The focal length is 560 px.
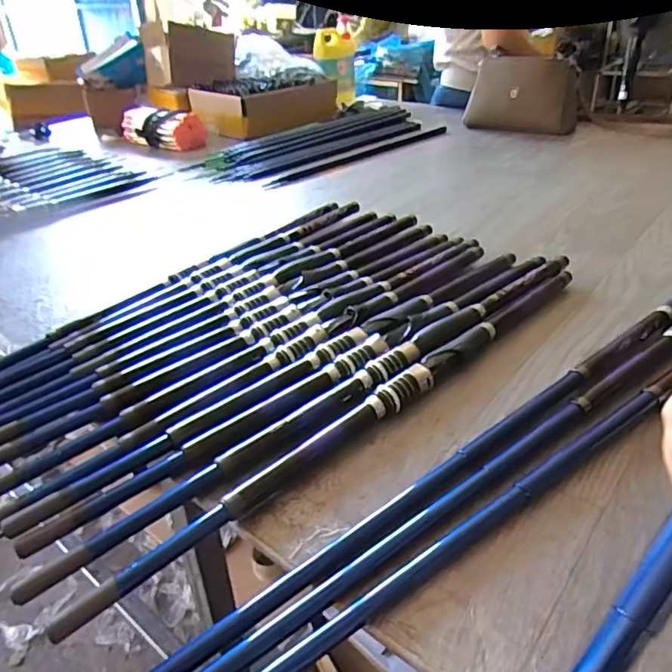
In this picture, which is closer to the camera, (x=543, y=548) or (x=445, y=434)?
(x=543, y=548)

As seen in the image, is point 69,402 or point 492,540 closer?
point 492,540

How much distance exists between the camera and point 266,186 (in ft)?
3.828

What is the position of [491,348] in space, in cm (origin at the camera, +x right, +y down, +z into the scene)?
(16.8, 1.3, 60.6)

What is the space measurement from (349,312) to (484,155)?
2.682 ft

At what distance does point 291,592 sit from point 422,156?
3.642 feet

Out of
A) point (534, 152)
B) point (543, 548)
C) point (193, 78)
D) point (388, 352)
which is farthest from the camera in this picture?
point (193, 78)

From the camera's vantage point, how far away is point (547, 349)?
610 mm

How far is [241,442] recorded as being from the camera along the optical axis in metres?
0.478

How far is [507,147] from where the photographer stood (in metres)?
1.337

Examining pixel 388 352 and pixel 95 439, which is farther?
pixel 388 352

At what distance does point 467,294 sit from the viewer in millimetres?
670

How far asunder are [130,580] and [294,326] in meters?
0.316

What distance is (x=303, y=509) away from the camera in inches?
17.19

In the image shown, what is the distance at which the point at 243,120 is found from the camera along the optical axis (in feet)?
4.897

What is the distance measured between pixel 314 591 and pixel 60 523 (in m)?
0.199

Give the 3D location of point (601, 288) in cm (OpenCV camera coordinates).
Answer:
(33.7, -6.0, 71.3)

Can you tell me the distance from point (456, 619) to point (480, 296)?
1.297ft

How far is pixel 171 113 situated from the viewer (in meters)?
1.471

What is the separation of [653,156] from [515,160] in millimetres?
291

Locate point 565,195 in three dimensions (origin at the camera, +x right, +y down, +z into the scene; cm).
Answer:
(41.7, -25.6, 101.8)

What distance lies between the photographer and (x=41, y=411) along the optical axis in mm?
532

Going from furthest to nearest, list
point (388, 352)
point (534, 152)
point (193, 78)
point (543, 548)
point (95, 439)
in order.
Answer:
point (193, 78)
point (534, 152)
point (388, 352)
point (95, 439)
point (543, 548)
